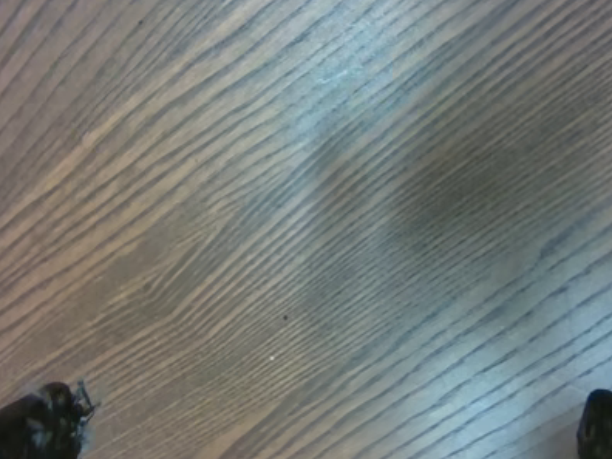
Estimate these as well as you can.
Question: Estimate the distance from the camera to the spot at (391,436).
Answer: It's about 10.1 inches away.

Question: Depth of the spot at (285,368) from the viewer?
Answer: The depth is 10.2 inches.

Question: Which is farther out, the spot at (272,31) or the spot at (47,350)?
Answer: The spot at (47,350) is the more distant one.

Question: how far is the spot at (272,31) from the spot at (289,6) in real life
Answer: ~0.5 inches

Question: What's the length of the vector from the spot at (391,436) to the spot at (251,220)?
Answer: I get 5.2 inches.

